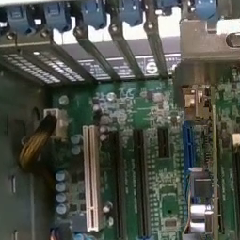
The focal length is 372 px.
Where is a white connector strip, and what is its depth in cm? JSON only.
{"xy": [91, 177], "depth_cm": 30.4}
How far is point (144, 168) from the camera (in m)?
0.31
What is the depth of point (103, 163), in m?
0.32
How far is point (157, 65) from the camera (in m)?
0.28
